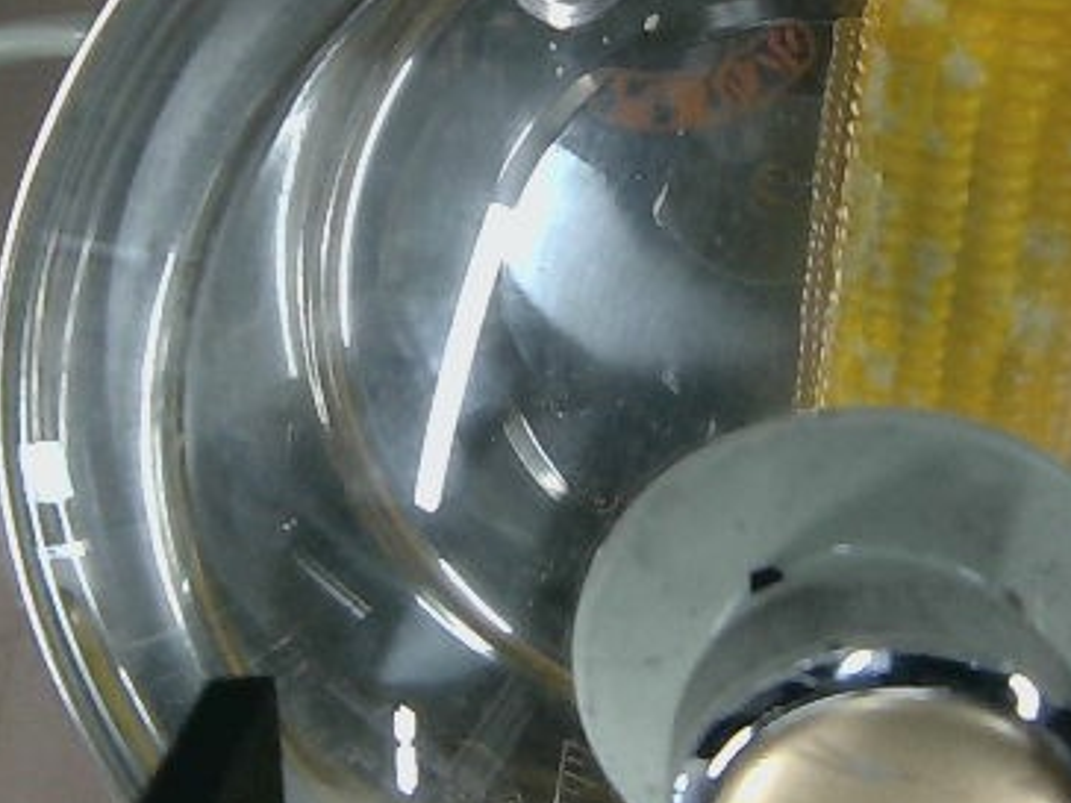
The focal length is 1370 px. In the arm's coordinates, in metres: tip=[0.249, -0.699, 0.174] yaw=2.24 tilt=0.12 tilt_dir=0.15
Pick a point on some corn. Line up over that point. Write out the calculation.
Corn: at (990, 175)
Spot straight below the gripper: (686, 698)
Offset right in the picture ≈ 0.049 m
Offset up in the picture ≈ 0.048 m
Picture right, in the arm's axes = (cos(yaw), sin(yaw)) = (cos(2.24), sin(2.24)) = (-0.620, 0.784)
Picture up, in the arm's axes = (-sin(yaw), cos(yaw)) = (-0.784, -0.620)
Move = offset right × picture right + offset up × picture up = 0.049 × (-0.620, 0.784) + 0.048 × (-0.784, -0.620) = (-0.068, 0.009) m
Goal = tip + move = (0.249, -0.699) + (-0.068, 0.009) = (0.181, -0.690) m
Distance to move = √((-0.068)² + 0.009²) = 0.069 m
Lined up to begin with (within 0.02 m)? 0.069 ≥ 0.02, so no
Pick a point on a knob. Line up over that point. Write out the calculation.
Knob: at (875, 677)
Spot straight below the gripper: (686, 698)
Offset right in the picture ≈ 0.019 m
Offset up in the picture ≈ 0.014 m
Picture right, in the arm's axes = (cos(yaw), sin(yaw)) = (cos(2.24), sin(2.24)) = (-0.620, 0.784)
Picture up, in the arm's axes = (-sin(yaw), cos(yaw)) = (-0.784, -0.620)
Move = offset right × picture right + offset up × picture up = 0.019 × (-0.620, 0.784) + 0.014 × (-0.784, -0.620) = (-0.023, 0.006) m
Goal = tip + move = (0.249, -0.699) + (-0.023, 0.006) = (0.226, -0.693) m
Distance to move = √((-0.023)² + 0.006²) = 0.024 m
Lined up to begin with (within 0.02 m)? 0.024 ≥ 0.02, so no
